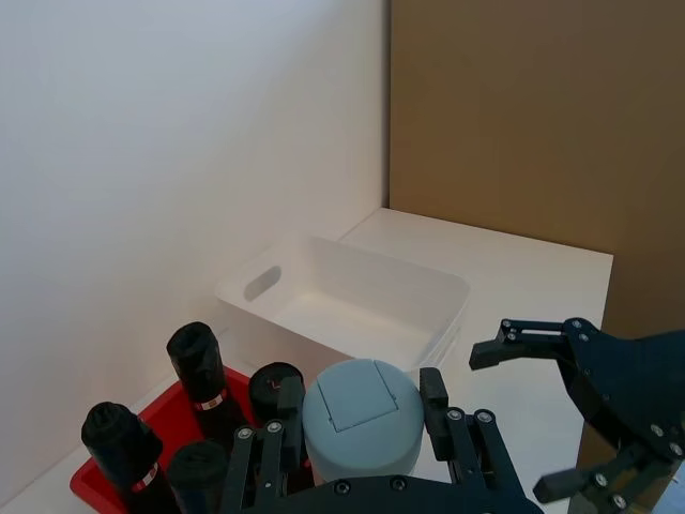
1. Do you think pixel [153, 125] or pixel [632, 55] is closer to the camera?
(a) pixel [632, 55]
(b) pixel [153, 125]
(b)
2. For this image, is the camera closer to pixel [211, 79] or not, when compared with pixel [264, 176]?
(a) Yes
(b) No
(a)
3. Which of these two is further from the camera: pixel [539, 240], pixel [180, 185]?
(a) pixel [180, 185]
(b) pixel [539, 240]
(b)
